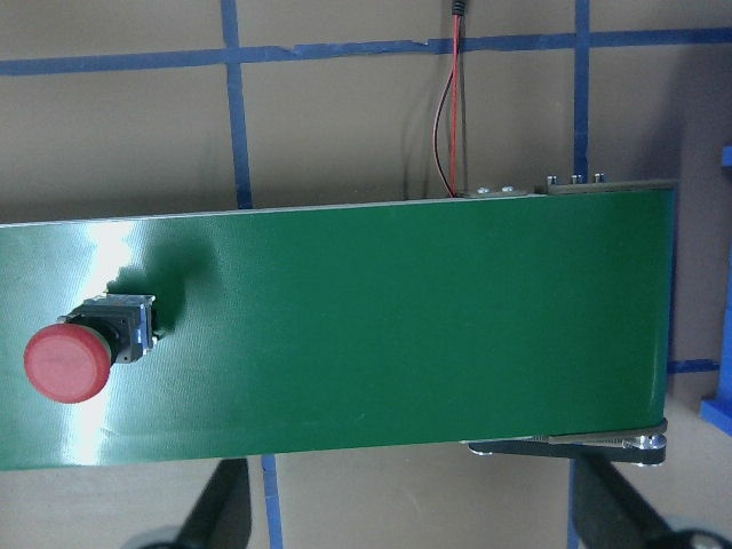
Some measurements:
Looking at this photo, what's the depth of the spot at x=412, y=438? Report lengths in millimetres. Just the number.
328

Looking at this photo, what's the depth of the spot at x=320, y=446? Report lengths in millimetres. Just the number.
327

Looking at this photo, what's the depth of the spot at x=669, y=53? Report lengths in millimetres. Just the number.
364

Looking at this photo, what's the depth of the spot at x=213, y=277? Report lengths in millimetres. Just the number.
309

